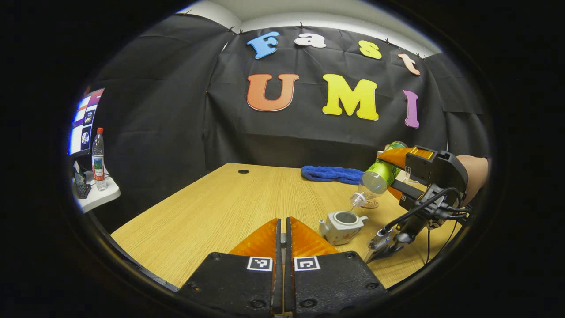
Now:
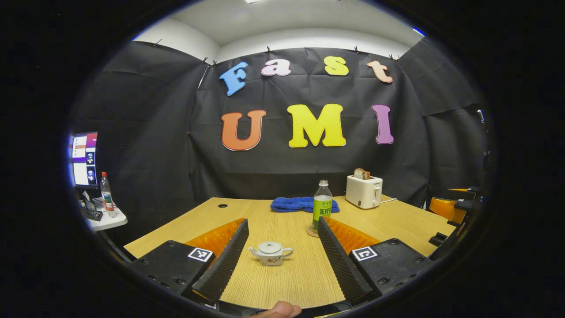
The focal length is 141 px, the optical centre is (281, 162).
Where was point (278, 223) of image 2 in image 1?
[318, 192]
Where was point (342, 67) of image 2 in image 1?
[376, 52]
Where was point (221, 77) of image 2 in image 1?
[249, 42]
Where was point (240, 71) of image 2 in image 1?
[271, 38]
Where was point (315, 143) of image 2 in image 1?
[349, 113]
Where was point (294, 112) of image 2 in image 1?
[329, 80]
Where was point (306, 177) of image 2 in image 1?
[337, 146]
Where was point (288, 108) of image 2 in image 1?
[324, 76]
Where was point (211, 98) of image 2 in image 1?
[236, 61]
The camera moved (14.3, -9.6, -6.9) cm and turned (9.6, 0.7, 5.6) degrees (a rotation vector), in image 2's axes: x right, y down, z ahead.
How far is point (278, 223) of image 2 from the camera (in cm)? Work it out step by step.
Same point in image 1: (318, 192)
Lens distortion: too large to triangulate
Depth by eye ≈ 50.7 cm
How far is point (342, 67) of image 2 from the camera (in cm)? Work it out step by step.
Same point in image 1: (376, 52)
Lens distortion: too large to triangulate
Depth by eye ≈ 73.7 cm
